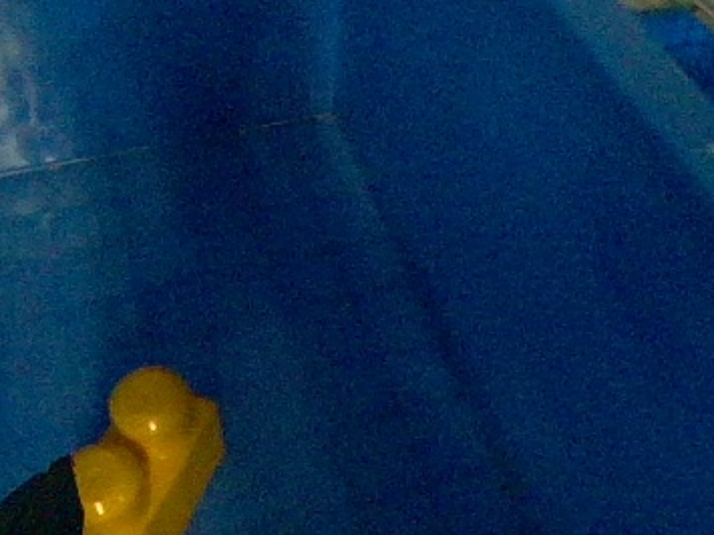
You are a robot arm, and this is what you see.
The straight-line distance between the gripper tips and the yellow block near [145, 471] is 17.3 centimeters.
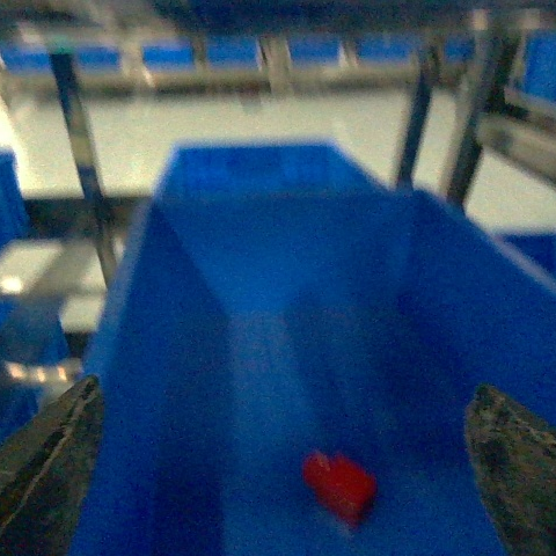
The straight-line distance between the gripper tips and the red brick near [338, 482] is 30.7 centimeters.
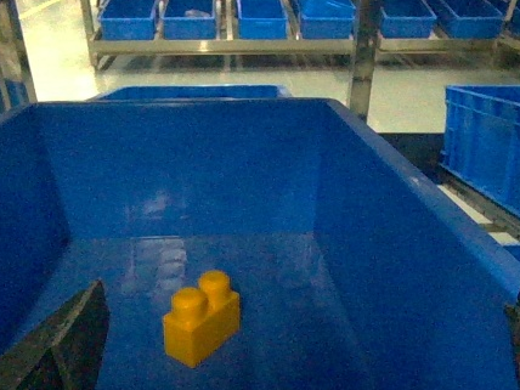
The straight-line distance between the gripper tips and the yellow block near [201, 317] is 30.3 centimeters.
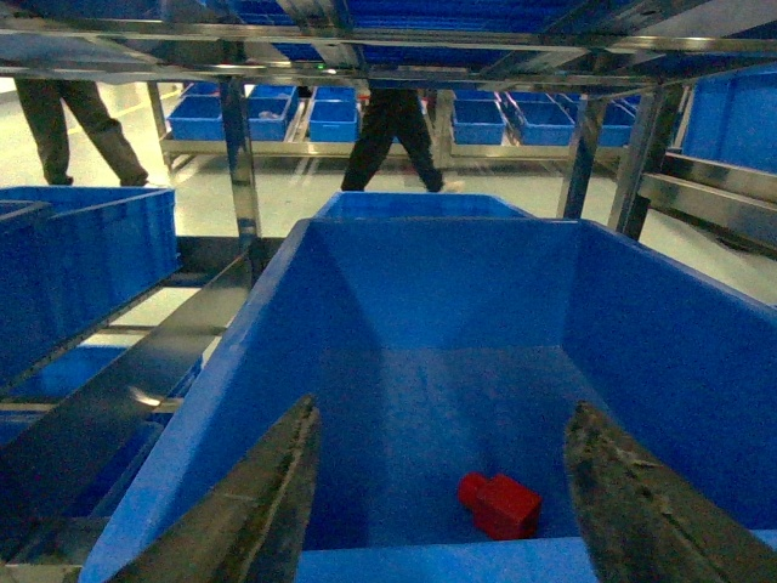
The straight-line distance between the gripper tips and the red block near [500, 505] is 27.6 centimeters.
